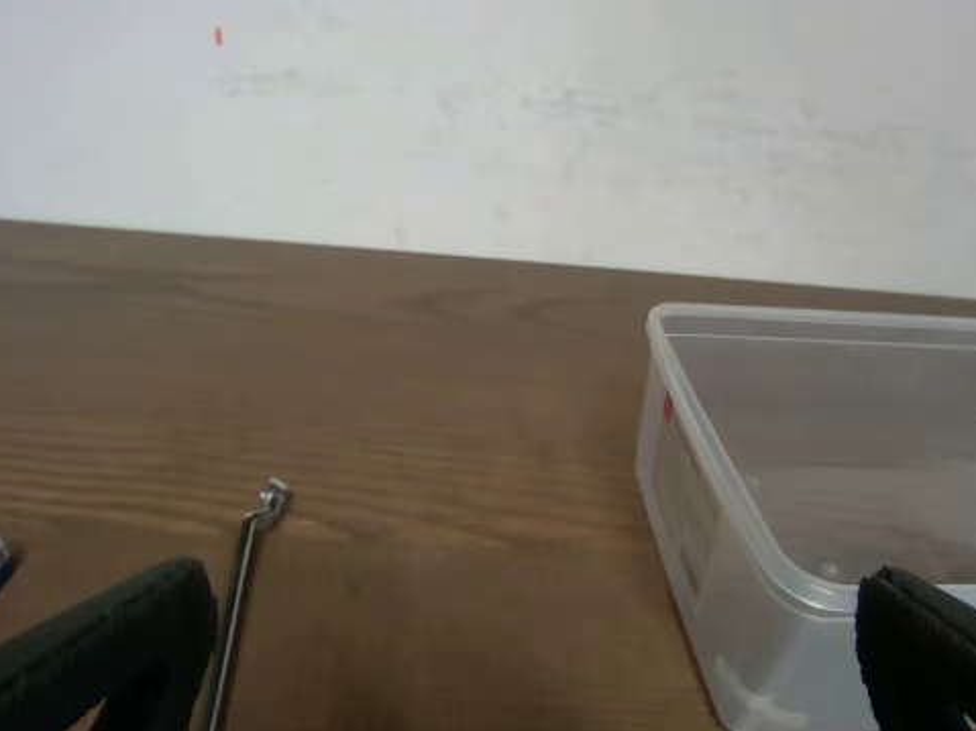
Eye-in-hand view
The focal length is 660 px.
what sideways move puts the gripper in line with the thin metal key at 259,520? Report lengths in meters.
Left: 0.134 m.

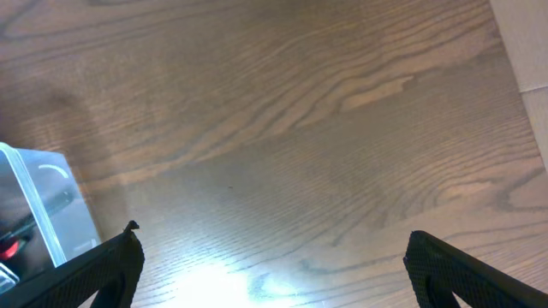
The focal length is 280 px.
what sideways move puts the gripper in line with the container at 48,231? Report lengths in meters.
Left: 0.229 m.

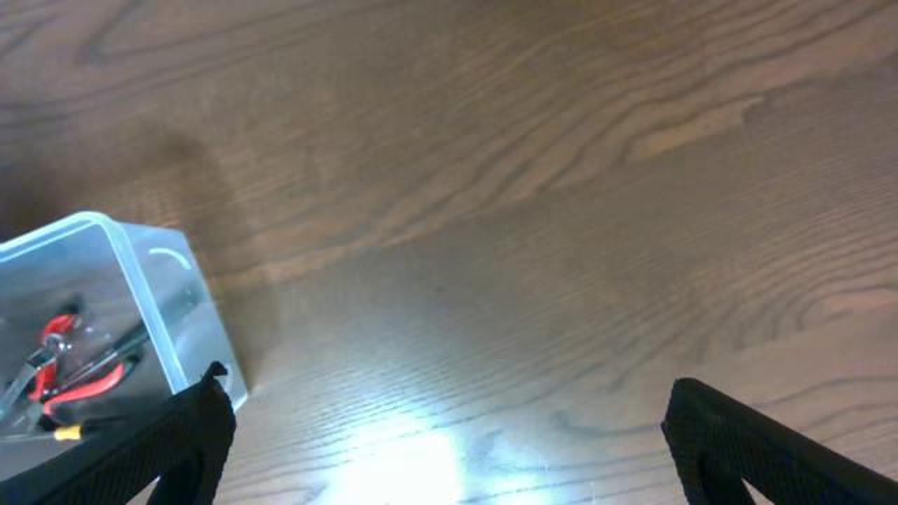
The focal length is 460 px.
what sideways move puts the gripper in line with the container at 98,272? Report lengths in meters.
Left: 0.308 m.

